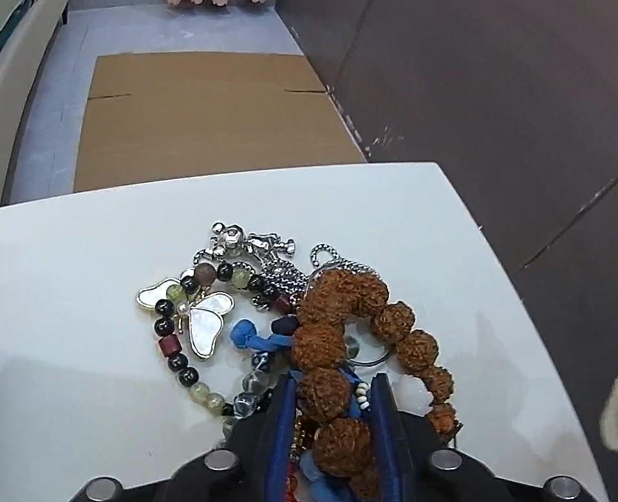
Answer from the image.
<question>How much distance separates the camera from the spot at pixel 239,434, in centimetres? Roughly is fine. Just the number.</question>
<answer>9</answer>
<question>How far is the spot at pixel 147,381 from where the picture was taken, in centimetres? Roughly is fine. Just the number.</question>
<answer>14</answer>
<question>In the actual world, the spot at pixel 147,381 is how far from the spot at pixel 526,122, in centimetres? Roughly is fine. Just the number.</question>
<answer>64</answer>
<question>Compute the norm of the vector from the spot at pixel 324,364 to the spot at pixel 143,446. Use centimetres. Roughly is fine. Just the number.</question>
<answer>8</answer>
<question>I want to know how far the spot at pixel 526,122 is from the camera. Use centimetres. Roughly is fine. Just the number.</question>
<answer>55</answer>
